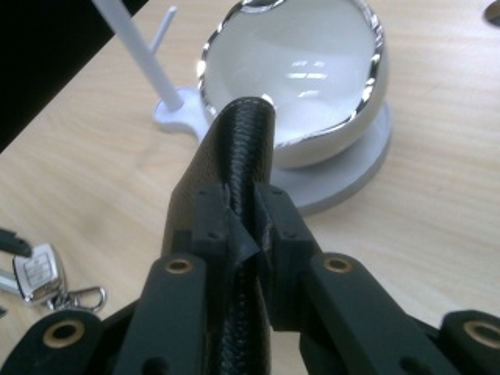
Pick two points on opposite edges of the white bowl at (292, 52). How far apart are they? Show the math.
Real size ~ 12.7 cm
Edge pixels: (200, 83), (386, 83)
Apparent size = 386 - 200 = 186 px
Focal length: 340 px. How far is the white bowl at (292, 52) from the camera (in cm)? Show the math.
Depth = focal length * real size / apparent size = 340 * 12.7 / 186 = 23.2 cm
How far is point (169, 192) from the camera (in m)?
0.340
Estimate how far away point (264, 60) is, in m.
0.260
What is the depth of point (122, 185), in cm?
37.5
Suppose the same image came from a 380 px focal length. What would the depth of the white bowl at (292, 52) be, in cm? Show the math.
Depth = focal length * real size / apparent size = 380 * 12.7 / 186 = 25.9 cm
